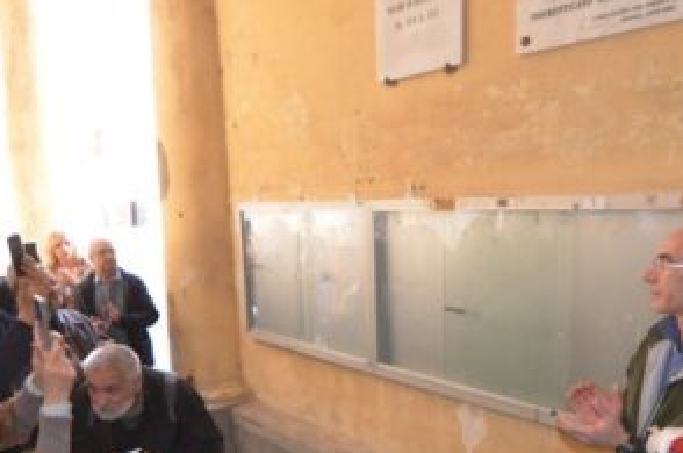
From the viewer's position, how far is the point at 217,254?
4767 mm

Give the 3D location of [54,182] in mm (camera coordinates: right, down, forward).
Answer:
(-2885, -404, 6749)

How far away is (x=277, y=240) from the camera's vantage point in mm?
4292

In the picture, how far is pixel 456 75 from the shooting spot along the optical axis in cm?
309

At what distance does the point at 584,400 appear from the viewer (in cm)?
195

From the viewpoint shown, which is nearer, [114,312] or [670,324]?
[670,324]

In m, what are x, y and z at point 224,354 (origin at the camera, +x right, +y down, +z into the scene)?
(-0.86, 0.95, 4.73)

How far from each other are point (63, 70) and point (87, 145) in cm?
128

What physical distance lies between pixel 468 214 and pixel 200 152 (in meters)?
2.32

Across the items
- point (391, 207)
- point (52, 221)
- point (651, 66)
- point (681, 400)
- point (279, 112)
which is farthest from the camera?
point (52, 221)

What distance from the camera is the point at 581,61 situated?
2.58 metres

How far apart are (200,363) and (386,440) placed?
175 centimetres

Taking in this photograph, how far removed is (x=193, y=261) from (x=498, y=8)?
2.76 m

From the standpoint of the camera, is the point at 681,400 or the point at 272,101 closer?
the point at 681,400

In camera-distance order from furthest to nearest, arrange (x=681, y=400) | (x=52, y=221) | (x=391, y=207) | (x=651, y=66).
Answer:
(x=52, y=221), (x=391, y=207), (x=651, y=66), (x=681, y=400)

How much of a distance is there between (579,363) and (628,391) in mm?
590

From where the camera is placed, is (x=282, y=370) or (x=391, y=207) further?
(x=282, y=370)

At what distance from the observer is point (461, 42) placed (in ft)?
9.95

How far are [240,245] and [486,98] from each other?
2.32 m

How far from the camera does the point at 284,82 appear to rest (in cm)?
416

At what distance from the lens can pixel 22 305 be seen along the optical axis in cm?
301

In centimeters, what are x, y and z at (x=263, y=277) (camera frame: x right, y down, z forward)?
(-53, 36, 446)

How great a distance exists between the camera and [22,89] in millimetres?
6616
